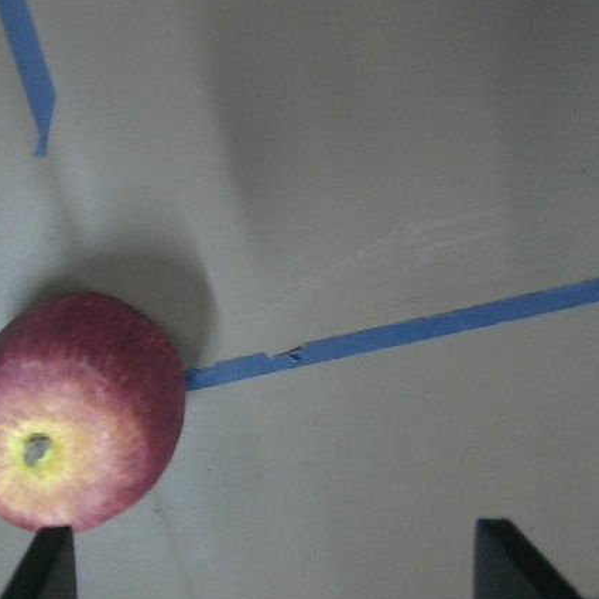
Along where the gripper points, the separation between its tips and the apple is 0.045 m.
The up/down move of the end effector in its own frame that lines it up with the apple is 0.015 m up.
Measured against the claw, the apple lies left.
